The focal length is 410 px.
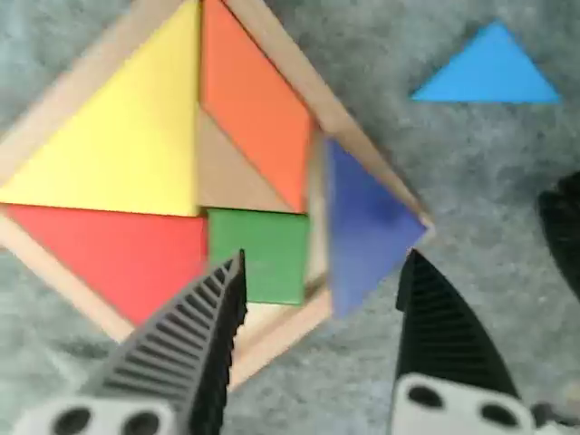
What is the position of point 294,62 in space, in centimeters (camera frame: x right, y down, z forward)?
(0.2, -5.0, 13.0)

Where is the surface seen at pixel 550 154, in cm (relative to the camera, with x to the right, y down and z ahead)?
(9.5, -2.4, 15.0)

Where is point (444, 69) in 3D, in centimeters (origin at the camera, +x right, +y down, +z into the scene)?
(5.1, -4.9, 13.3)

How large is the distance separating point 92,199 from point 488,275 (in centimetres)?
15.0

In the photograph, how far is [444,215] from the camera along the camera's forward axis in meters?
0.155

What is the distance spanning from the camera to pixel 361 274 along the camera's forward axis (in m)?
0.150

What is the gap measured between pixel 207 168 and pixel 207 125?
0.55 inches

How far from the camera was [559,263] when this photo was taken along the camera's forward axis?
5.26 inches

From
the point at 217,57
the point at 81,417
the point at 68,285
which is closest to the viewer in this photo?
the point at 81,417

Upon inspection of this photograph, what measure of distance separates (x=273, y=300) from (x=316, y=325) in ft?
0.089

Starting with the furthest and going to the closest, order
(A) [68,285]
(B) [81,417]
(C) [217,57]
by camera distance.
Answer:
(A) [68,285] > (C) [217,57] > (B) [81,417]

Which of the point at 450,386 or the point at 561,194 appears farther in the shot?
the point at 561,194

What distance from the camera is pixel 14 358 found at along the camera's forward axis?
16.6cm

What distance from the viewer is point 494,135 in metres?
0.147

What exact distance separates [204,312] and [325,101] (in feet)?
0.253

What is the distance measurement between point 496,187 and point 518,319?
5.9cm

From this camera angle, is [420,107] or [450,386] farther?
[420,107]

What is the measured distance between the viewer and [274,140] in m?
0.135

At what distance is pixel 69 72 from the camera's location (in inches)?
5.03

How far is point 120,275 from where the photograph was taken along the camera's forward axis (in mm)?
148

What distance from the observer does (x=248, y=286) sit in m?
0.149

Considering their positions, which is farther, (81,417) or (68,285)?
(68,285)
